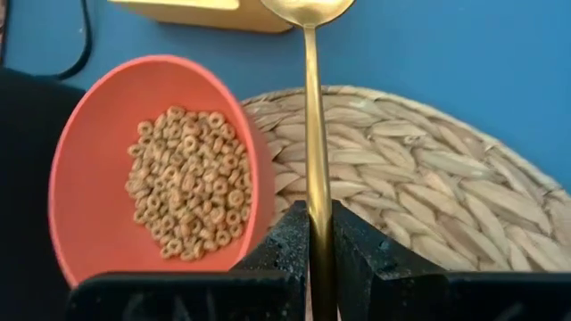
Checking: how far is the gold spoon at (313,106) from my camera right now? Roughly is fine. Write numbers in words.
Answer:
ten centimetres
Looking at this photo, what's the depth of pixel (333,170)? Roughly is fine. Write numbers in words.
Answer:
nineteen centimetres
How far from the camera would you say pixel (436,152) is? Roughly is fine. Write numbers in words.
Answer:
seventeen centimetres
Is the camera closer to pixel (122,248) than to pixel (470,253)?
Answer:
nope
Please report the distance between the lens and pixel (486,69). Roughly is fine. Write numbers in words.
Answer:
seventeen centimetres
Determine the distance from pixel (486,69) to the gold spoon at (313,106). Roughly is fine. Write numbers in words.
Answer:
fourteen centimetres
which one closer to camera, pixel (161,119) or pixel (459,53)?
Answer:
pixel (459,53)
